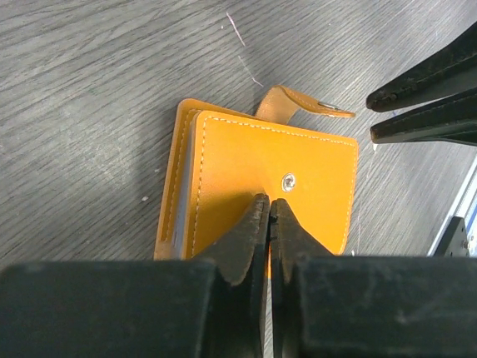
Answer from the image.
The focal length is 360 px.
### If the gripper moves 0.09 m in the direction it points, is it still short of the strap seen at (295, 101), or not? Reply YES or NO.
NO

### State the lateral offset of the strap seen at (295, 101) with respect to the gripper tips. Use meters.
0.014 right

### Estimate the straight-line distance from the gripper tips to the metal snap stud seen at (287, 181). Use meters.
0.016

